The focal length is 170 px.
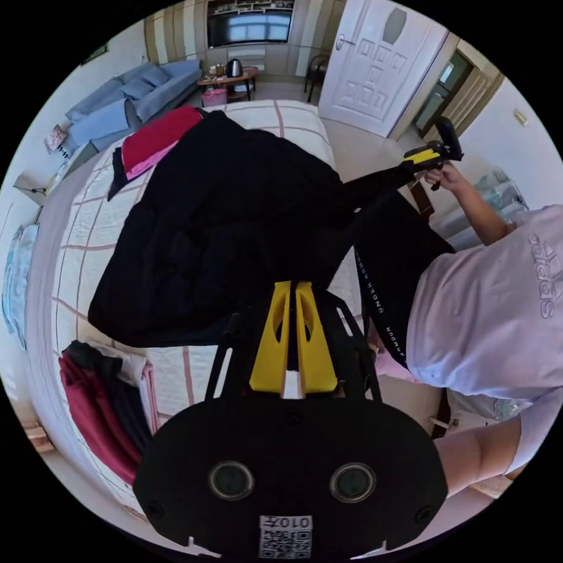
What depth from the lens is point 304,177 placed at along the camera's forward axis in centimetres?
35.1

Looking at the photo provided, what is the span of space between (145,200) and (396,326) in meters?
0.718

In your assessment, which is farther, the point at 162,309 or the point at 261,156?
the point at 261,156

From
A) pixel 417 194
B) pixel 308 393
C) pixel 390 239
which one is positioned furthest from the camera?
pixel 417 194

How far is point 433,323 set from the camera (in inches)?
11.11

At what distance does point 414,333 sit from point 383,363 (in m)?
0.244

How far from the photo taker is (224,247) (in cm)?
29.8

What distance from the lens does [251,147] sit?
13.85 inches

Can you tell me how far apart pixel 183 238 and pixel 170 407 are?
0.331m

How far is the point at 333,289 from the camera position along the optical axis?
31.1 centimetres

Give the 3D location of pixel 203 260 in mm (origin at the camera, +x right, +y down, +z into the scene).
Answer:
(-141, -39, 293)

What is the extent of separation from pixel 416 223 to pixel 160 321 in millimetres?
697

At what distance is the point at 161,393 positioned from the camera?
0.235 metres

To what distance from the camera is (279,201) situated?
33.1cm

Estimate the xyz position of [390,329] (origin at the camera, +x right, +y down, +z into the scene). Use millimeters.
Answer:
(298, 130, 401)

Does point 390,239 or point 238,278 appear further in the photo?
point 390,239

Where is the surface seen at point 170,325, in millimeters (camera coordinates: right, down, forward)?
(-197, 77, 260)

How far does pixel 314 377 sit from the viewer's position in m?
0.063

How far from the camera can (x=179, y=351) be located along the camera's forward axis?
0.258 metres

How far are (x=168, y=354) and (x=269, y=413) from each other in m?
0.305

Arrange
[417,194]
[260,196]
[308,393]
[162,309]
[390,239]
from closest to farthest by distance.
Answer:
[308,393] → [162,309] → [260,196] → [390,239] → [417,194]

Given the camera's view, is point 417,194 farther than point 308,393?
Yes

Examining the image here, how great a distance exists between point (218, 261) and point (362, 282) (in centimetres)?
38.9
